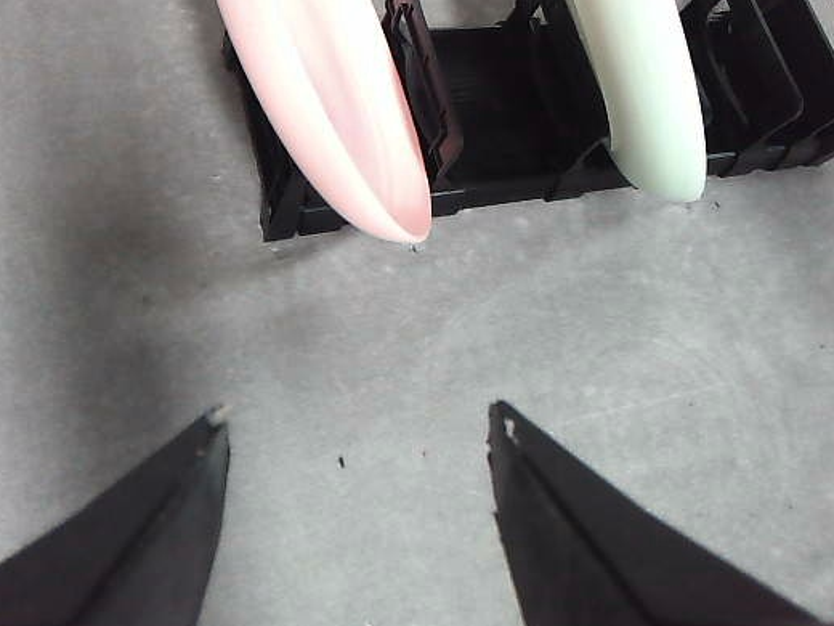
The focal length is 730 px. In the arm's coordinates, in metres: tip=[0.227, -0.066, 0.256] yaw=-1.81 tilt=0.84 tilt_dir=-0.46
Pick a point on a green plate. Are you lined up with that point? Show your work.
Green plate: pixel (627, 26)
Spot straight below the gripper: (242, 547)
Offset right in the image ≈ 0.130 m
Offset up in the image ≈ 0.187 m
Image right, in the arm's axes = (cos(yaw), sin(yaw)) = (cos(-1.81), sin(-1.81)) = (-0.237, -0.972)
Image up, in the arm's axes = (-sin(yaw), cos(yaw)) = (0.972, -0.237)
Move = offset right * image right + offset up * image up = 0.130 * (-0.237, -0.972) + 0.187 * (0.972, -0.237) = (0.151, -0.171) m
New position = tip + move = (0.227, -0.066) + (0.151, -0.171) = (0.378, -0.237) m
Distance to move = sqrt(0.151^2 + (-0.171)^2) = 0.228 m
Lined up (within 0.02 m)? 0.228 >= 0.02, so no
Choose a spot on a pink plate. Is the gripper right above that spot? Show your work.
Pink plate: pixel (316, 44)
Spot straight below the gripper: (242, 547)
Offset right in the image ≈ 0.011 m
Offset up in the image ≈ 0.204 m
Image right, in the arm's axes = (cos(yaw), sin(yaw)) = (cos(-1.81), sin(-1.81)) = (-0.237, -0.972)
Image up, in the arm's axes = (-sin(yaw), cos(yaw)) = (0.972, -0.237)
Move = offset right * image right + offset up * image up = 0.011 * (-0.237, -0.972) + 0.204 * (0.972, -0.237) = (0.196, -0.059) m
New position = tip + move = (0.227, -0.066) + (0.196, -0.059) = (0.423, -0.125) m
Distance to move = sqrt(0.196^2 + (-0.059)^2) = 0.205 m
Lined up (within 0.02 m)? 0.205 >= 0.02, so no
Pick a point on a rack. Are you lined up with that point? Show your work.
Rack: pixel (509, 92)
Spot straight below the gripper: (242, 547)
Offset right in the image ≈ 0.142 m
Offset up in the image ≈ 0.258 m
Image right, in the arm's axes = (cos(yaw), sin(yaw)) = (cos(-1.81), sin(-1.81)) = (-0.237, -0.972)
Image up, in the arm's axes = (-sin(yaw), cos(yaw)) = (0.972, -0.237)
Move = offset right * image right + offset up * image up = 0.142 * (-0.237, -0.972) + 0.258 * (0.972, -0.237) = (0.217, -0.199) m
New position = tip + move = (0.227, -0.066) + (0.217, -0.199) = (0.444, -0.265) m
Distance to move = sqrt(0.217^2 + (-0.199)^2) = 0.294 m
Lined up (within 0.02 m)? 0.294 >= 0.02, so no
